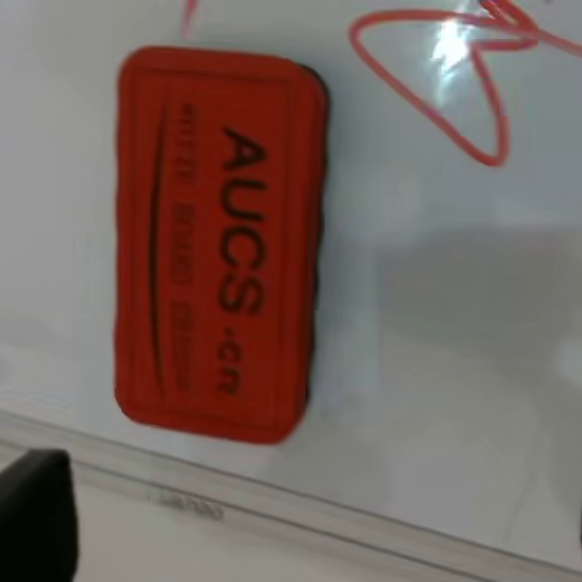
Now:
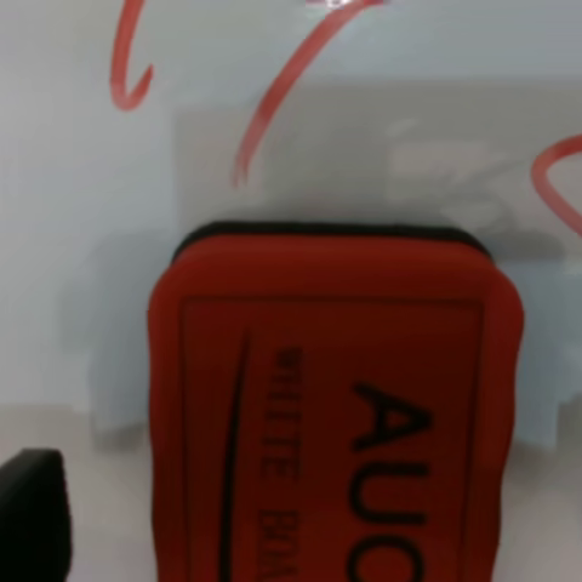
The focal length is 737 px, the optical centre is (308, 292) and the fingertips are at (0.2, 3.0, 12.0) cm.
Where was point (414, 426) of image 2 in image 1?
[257, 157]
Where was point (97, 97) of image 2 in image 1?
out of view
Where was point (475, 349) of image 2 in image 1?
[287, 111]
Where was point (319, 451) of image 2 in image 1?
[205, 168]
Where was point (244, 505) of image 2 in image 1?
[163, 199]
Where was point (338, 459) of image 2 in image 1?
[215, 174]
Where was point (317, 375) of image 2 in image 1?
[203, 120]
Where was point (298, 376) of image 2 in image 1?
[193, 120]
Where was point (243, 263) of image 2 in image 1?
[162, 51]
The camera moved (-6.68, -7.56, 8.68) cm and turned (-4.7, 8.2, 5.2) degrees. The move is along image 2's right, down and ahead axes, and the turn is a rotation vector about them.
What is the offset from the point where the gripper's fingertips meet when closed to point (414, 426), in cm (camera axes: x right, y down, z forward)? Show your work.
Match in image 1: (257, 157)
Lens distortion: small
Corrected for the turn = (257, 157) rotated by (4.7, -8.2, -5.2) degrees = (132, 100)
Parallax in y = 100 − 426 = -326 px
Pixels from centre = 100 − 292 = -192 px
Depth = (focal length × move down − pixels from centre × move ahead) ÷ parallax = (737 × (-7.56) − (-192) × 8.68) ÷ (-326) = (-5571.72 − (-1666.56)) ÷ (-326) = -3905.16 ÷ (-326) = 12.0 cm
Right of the camera = (x − centre x) × depth ÷ focal length = (414 − 308) × 12.0 ÷ 737 = 1.7 cm
Down from the camera = (y − centre y) × depth ÷ focal length = (426 − 292) × 12.0 ÷ 737 = 2.2 cm
Offset = (right, down, depth) − fingertips = (1.7, 2.2, 12.0) − (0.2, 3.0, 12.0) = (1.5, -0.8, 0.0) cm
Between the fingers? yes
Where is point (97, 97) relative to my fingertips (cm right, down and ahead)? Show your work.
Match in image 1: out of view, so can't triangulate
Estimated depth ≈ 12.6 cm
Right of the camera = (x − centre x) × depth ÷ focal length = (97 − 308) × 12.6 ÷ 737 = -3.6 cm
Down from the camera = (y − centre y) × depth ÷ focal length = (97 − 292) × 12.6 ÷ 737 = -3.3 cm
Offset = (right, down, depth) − fingertips = (-3.6, -3.3, 12.6) − (0.2, 3.0, 12.0) = (-3.8, -6.3, 0.6) cm
Between the fingers? no
